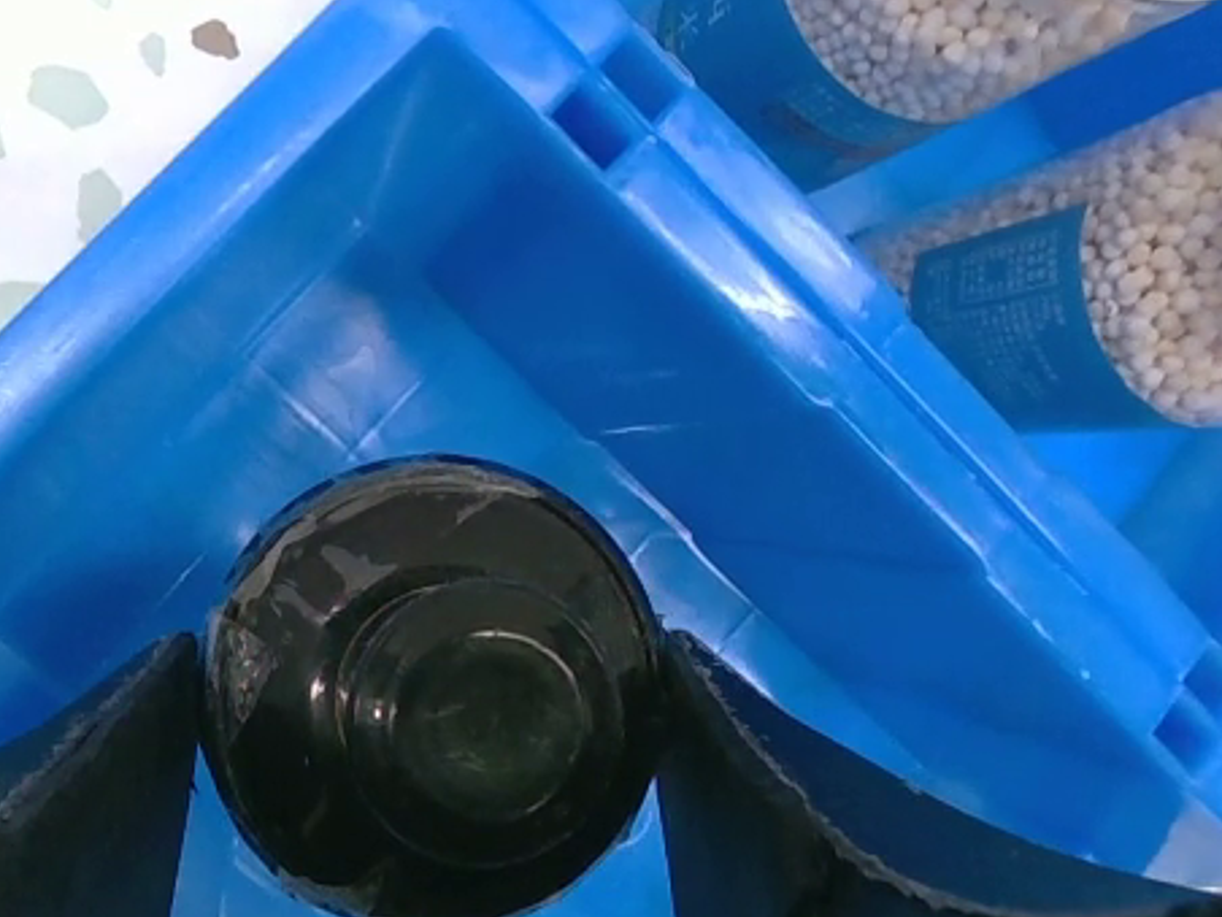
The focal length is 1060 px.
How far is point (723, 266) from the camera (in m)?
0.15
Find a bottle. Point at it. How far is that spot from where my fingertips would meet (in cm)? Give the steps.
Where the fingertips would meet: pixel (434, 648), depth ~ 14.8 cm
Bottle: pixel (1139, 282), depth ~ 17.7 cm
Forward = object depth - fingertip depth = 17.7 - 14.8 = 2.9 cm
Right of the fingertips ~ 11.8 cm
Down from the fingertips ~ -5.7 cm
Total distance = sqrt(forward**2 + right**2 + down**2) = sqrt(2.9**2 + 11.8**2 + (-5.7)**2) = 13.4 cm
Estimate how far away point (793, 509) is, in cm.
19.8
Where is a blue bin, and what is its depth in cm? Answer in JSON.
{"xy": [471, 233], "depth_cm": 19.9}
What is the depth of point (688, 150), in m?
0.15
